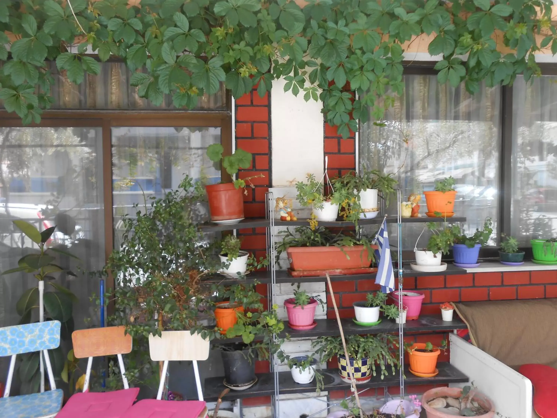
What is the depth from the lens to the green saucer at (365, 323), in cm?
250.6
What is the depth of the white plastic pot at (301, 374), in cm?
249.2
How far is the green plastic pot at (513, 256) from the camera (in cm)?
283.6
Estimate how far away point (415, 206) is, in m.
2.609
